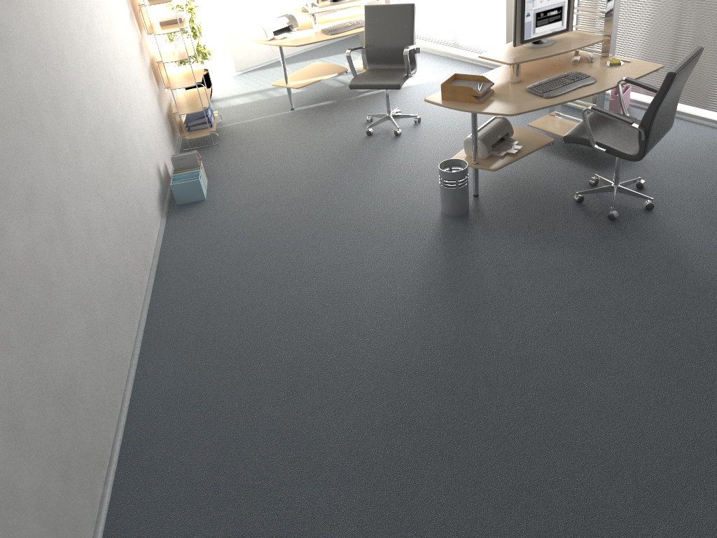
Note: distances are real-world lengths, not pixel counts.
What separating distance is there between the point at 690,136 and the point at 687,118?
1.07 ft

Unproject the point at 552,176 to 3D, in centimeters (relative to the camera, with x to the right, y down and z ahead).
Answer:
(152, -72, 484)

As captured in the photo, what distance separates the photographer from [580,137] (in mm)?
4127

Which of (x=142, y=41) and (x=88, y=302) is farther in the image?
(x=142, y=41)

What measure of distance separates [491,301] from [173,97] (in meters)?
4.41

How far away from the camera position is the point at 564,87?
170 inches

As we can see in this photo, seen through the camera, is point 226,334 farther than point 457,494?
Yes

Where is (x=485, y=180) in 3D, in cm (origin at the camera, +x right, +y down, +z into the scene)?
(101, -70, 493)

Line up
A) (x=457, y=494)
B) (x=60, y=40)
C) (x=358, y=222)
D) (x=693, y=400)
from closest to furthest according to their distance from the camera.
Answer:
(x=457, y=494)
(x=693, y=400)
(x=60, y=40)
(x=358, y=222)

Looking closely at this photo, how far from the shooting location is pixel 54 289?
2.85 m

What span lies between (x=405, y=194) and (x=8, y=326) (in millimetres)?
3163

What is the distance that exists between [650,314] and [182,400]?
264cm

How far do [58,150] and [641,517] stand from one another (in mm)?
3226

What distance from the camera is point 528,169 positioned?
4982 millimetres

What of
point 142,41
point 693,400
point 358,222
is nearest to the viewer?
point 693,400

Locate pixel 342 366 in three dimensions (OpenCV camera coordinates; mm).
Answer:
(-92, 543, 3454)

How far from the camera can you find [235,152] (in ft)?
19.7

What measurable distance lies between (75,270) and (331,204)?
223 cm

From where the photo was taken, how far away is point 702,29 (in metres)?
4.99

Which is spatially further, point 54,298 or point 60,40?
point 60,40

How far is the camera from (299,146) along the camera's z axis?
593 cm

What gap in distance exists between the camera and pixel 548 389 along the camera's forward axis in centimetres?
313

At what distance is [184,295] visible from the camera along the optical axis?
13.7ft
